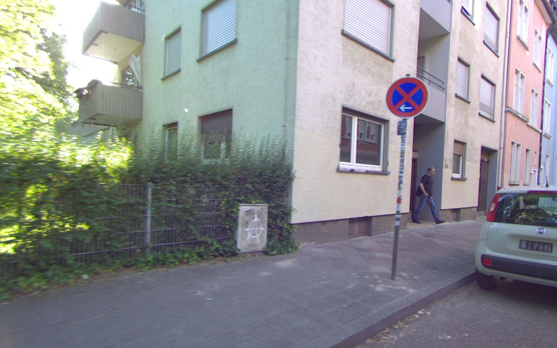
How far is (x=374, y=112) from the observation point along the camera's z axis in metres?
7.64

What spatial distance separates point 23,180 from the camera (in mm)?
3391

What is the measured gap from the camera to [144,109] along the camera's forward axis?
11639 mm

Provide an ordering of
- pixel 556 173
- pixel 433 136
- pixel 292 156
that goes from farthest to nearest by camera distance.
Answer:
pixel 556 173 → pixel 433 136 → pixel 292 156

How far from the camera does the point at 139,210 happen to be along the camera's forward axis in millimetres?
4306

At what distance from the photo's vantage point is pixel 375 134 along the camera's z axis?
8285 millimetres

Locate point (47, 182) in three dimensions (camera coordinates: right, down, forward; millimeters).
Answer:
(-2619, 98, 3614)

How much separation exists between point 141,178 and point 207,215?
1184mm

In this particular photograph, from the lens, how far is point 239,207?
201 inches

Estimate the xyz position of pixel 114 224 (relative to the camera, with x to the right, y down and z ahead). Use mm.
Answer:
(-2106, 625, 4068)

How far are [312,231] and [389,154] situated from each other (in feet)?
10.7

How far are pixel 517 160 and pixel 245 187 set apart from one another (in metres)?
17.6

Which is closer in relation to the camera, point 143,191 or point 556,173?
point 143,191

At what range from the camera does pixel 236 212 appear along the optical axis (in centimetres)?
509

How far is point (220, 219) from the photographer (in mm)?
5067

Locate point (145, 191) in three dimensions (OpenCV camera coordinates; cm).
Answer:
(-177, 22, 425)

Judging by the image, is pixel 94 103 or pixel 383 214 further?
pixel 94 103

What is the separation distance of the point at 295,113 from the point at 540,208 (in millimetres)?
3886

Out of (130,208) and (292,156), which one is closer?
(130,208)

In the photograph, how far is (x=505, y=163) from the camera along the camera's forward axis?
15267 mm

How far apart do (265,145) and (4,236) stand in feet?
13.6

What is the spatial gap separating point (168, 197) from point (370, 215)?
16.7 ft

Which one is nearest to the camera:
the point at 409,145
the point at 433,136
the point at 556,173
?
the point at 409,145
